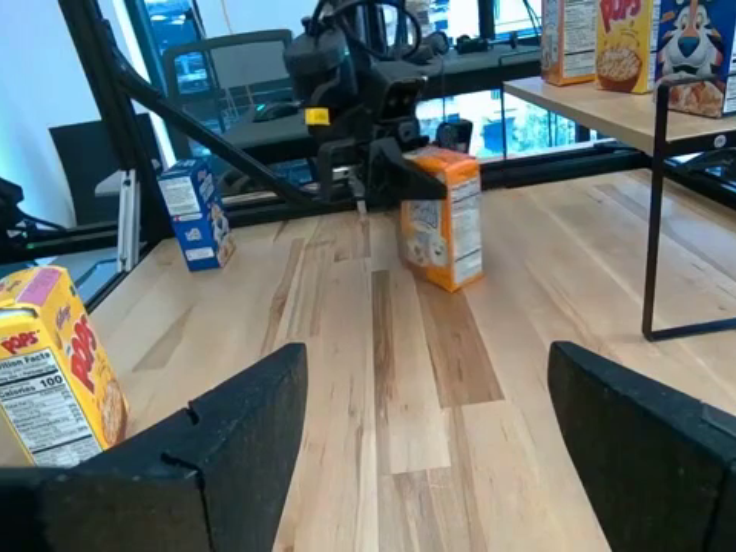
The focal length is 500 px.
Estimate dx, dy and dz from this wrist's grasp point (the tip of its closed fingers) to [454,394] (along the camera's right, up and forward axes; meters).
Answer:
(0.045, -0.064, 0.235)

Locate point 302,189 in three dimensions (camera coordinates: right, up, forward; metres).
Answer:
(-0.096, 0.129, 0.744)

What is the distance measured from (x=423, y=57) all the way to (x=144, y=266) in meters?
0.45

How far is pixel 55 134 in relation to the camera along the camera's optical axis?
136.63 inches

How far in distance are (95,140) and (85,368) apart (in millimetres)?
3715

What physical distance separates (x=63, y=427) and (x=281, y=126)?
98.0 cm

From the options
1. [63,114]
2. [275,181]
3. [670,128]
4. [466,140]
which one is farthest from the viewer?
[63,114]

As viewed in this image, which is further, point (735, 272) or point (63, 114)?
point (63, 114)

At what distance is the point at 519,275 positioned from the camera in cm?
48.1

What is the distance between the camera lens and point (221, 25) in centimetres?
302.9

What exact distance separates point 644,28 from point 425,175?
0.23 meters

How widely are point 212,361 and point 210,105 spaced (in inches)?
61.61

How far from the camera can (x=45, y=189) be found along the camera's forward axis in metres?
3.42

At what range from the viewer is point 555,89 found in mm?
538

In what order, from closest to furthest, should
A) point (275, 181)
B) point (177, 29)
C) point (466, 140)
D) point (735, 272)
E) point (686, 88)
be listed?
1. point (686, 88)
2. point (735, 272)
3. point (466, 140)
4. point (275, 181)
5. point (177, 29)

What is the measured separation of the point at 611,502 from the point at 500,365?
290 millimetres

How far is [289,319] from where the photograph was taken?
47.8cm

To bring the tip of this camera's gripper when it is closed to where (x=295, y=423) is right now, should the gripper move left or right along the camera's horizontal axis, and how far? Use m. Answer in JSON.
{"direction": "left", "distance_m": 0.029}

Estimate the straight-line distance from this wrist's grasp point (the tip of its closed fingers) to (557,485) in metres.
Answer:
0.20

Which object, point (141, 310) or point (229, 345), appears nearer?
point (229, 345)

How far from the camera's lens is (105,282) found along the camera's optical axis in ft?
2.10

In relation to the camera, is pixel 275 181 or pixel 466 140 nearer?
pixel 466 140

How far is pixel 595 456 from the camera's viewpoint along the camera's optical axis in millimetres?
84

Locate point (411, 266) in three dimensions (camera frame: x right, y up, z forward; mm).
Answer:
(47, 11, 525)

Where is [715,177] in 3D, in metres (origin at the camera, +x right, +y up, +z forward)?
(0.421, 0.120, 0.581)

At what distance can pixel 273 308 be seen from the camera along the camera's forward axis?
502 mm

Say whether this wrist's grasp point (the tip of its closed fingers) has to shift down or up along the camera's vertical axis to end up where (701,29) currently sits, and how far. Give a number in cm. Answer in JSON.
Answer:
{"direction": "up", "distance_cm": 18.2}
